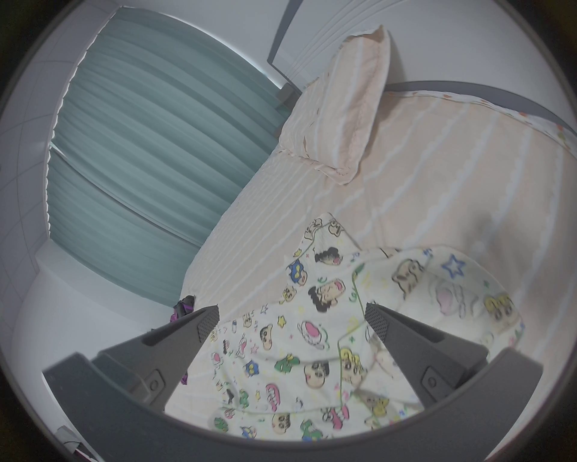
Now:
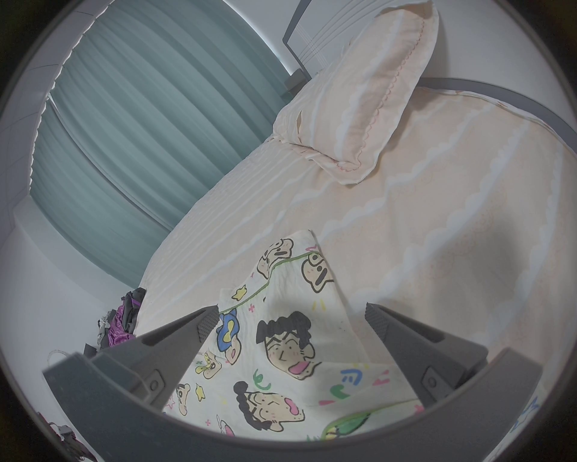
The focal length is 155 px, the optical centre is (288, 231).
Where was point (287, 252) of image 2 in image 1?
[319, 224]
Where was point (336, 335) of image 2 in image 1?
[349, 248]
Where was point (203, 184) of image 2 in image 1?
[223, 200]
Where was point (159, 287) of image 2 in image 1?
[211, 287]
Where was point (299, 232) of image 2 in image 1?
[323, 214]
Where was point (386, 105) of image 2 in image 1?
[359, 127]
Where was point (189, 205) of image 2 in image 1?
[214, 220]
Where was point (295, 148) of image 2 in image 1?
[304, 161]
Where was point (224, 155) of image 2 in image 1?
[237, 170]
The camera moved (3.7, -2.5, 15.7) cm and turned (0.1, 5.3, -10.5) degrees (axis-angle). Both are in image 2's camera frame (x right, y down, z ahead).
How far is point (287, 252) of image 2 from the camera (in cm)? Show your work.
Match in image 1: (319, 224)
Lens distortion: small
With the camera's turn undone = (319, 224) rotated by (-0.1, -5.3, 10.5) degrees = (305, 229)
Shift in y = 229 - 252 = -23 px
Pixels from centre = 229 - 231 = -2 px
Depth = (focal length × move down - pixels from centre × move ahead) / shift = (155 × (-2.5) - (-2) × 15.7) / (-23) = (-387.5 - (-31.4)) / (-23) = -356.1 / (-23) = 15.5 cm
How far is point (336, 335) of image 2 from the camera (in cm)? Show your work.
Match in image 1: (349, 248)
Lens distortion: too large to triangulate
Depth ≈ 8.8 cm
